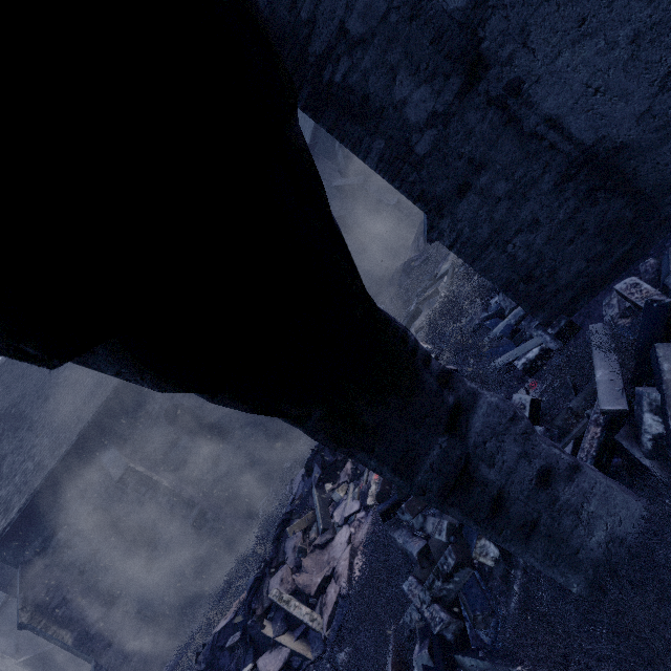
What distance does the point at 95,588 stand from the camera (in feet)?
38.8

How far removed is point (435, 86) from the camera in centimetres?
370

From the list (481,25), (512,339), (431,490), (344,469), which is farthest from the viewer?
(344,469)

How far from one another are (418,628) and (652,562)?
230 centimetres

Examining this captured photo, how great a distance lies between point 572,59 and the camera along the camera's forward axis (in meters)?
3.11

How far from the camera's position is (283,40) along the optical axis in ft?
12.1

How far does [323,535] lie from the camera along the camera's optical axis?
6488 mm

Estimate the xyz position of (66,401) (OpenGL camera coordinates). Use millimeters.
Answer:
(-10527, -2565, -13133)

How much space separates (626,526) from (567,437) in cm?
104

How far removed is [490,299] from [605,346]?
2918 mm

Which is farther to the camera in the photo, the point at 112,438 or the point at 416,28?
the point at 112,438

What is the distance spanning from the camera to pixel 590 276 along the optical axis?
425cm

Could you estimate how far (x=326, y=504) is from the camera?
7.23 m

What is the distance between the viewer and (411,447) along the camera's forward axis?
2.07 metres

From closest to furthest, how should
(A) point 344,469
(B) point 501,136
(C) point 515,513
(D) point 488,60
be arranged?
(C) point 515,513 → (D) point 488,60 → (B) point 501,136 → (A) point 344,469

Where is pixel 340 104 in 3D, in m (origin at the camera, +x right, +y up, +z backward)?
(0.05, 2.67, -3.88)

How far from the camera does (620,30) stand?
280cm

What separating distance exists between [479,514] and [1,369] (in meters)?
20.8

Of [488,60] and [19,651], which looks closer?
[488,60]

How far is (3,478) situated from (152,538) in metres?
5.83

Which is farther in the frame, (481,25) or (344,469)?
(344,469)

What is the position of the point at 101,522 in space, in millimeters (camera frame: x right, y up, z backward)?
(-8660, -6916, -12398)

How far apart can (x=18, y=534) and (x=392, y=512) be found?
14.2 m
